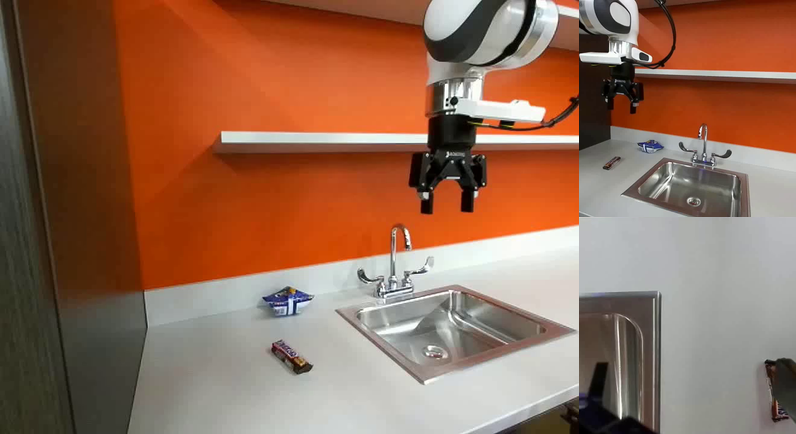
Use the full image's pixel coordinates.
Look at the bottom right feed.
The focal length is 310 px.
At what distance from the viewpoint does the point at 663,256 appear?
0.473m

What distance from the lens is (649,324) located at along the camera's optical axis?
49.4 centimetres

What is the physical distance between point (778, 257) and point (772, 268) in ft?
0.059

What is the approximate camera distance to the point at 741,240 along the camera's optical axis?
49.3cm

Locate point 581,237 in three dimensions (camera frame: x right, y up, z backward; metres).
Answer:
(-0.157, 0.131, -0.437)

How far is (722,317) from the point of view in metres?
0.521

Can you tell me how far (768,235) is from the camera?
1.643 ft

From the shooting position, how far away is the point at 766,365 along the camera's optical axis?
0.557 metres

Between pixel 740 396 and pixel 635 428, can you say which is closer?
pixel 635 428

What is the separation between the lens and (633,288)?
18.78 inches

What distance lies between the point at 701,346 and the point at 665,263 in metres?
0.152

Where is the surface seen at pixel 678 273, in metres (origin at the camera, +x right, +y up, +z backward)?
(-0.016, 0.080, -0.486)

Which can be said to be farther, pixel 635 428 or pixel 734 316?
pixel 734 316

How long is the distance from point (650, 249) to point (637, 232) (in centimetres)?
3.1

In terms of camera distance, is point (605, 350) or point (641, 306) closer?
point (641, 306)

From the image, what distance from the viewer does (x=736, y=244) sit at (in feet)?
1.619

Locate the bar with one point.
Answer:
(779,414)

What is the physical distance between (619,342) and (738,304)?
23.4cm
